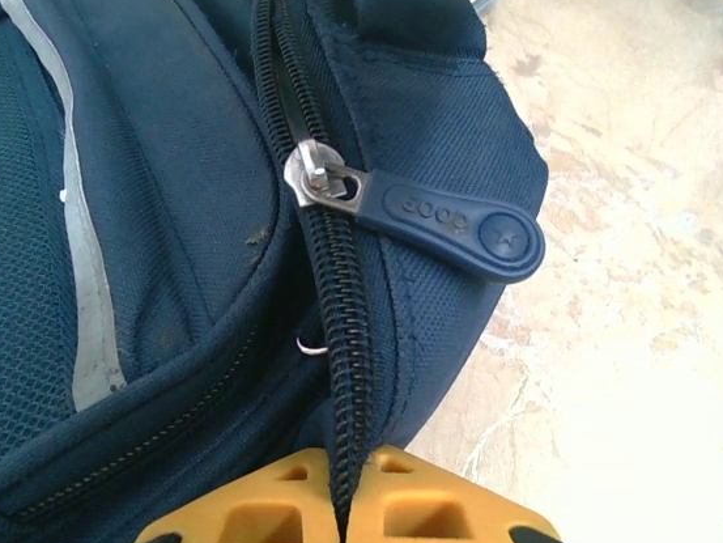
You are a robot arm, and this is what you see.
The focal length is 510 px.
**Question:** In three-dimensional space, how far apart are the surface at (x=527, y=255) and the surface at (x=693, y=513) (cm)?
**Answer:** Approx. 15.0cm.

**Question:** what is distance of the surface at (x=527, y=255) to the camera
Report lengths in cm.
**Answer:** Approx. 7.9cm.

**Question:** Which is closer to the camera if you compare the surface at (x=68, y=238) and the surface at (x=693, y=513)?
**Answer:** The surface at (x=68, y=238).

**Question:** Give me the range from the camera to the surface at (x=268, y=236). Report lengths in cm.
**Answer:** Approx. 9.5cm.

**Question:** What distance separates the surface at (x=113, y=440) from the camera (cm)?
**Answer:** Approx. 8.7cm.

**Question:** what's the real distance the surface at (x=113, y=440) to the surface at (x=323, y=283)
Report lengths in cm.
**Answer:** Approx. 4.9cm.

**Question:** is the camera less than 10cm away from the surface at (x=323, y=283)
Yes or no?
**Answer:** Yes.

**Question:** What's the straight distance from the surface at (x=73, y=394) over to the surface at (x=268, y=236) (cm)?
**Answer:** Approx. 5.2cm.

